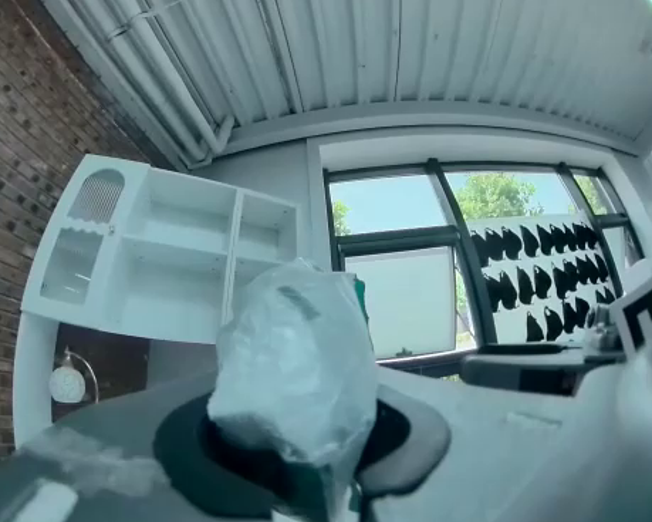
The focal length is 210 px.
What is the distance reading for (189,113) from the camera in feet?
3.015

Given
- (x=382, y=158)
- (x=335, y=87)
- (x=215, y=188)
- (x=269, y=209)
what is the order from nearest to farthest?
(x=215, y=188) → (x=269, y=209) → (x=335, y=87) → (x=382, y=158)

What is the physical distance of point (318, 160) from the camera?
4.525 ft

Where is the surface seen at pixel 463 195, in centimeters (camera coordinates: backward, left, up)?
(-155.3, -110.5, 49.7)

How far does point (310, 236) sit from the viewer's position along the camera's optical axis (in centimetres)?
117.7

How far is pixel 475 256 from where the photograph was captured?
1302 millimetres

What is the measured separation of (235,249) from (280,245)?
0.349 metres

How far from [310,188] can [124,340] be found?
1.419 metres

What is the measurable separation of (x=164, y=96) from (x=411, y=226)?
1839mm

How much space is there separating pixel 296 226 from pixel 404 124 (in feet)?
4.002

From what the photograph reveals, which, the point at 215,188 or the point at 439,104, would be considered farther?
the point at 439,104

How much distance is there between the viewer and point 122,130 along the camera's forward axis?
79.9 centimetres

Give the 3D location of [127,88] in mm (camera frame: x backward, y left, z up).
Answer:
(-660, 1071, 970)

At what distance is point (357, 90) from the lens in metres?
1.317

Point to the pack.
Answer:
(296, 371)

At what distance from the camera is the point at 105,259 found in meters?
0.453

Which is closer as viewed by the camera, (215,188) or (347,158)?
(215,188)

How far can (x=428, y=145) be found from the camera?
1491 millimetres
